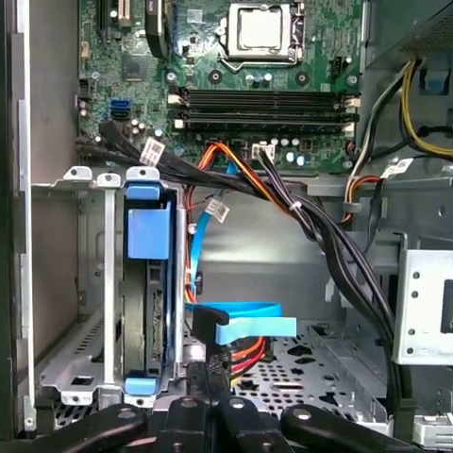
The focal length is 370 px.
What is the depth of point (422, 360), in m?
0.19
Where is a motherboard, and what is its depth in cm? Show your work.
Position in the image: (251, 75)
Edge pixels: (80, 86), (359, 86)
Size in pixels = 359 - 80 = 279 px
Real size ~ 24.1 cm
Distance = focal length * real size / size in pixels = 370 * 24.1 / 279 = 32.0 cm
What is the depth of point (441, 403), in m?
0.21
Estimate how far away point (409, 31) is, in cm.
26.4
